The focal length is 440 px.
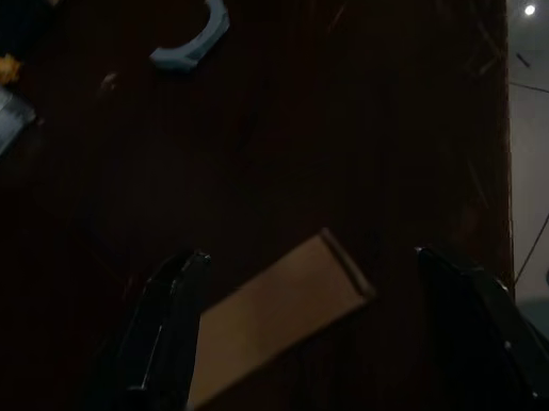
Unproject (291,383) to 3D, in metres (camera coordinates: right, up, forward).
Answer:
(0.007, -0.078, 0.188)

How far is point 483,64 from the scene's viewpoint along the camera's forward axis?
0.219m

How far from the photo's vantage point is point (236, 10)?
303mm

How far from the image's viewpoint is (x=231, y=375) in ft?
0.652

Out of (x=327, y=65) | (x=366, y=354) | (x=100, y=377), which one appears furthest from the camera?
(x=327, y=65)

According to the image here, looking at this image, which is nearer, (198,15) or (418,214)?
(418,214)

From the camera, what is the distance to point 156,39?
32.4 cm

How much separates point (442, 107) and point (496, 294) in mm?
158

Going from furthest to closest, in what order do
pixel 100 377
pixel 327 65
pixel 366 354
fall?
pixel 327 65 → pixel 366 354 → pixel 100 377

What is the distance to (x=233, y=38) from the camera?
292 millimetres

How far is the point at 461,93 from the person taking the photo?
21.7cm

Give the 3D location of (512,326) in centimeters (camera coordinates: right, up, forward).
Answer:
(4.0, -2.1, 7.4)

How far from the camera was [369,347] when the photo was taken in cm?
18.4

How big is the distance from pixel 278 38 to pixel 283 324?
7.04 inches

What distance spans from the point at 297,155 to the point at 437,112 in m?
0.074

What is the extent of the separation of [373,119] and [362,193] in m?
0.042

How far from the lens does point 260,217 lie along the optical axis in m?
0.227

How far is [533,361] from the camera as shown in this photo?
0.068m

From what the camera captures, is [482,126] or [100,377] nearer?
[100,377]

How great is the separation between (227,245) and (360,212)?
71 millimetres

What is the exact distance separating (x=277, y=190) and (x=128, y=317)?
15.8cm

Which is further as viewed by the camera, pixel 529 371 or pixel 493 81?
pixel 493 81

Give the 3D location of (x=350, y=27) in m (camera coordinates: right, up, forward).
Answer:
(0.045, 0.107, 0.259)
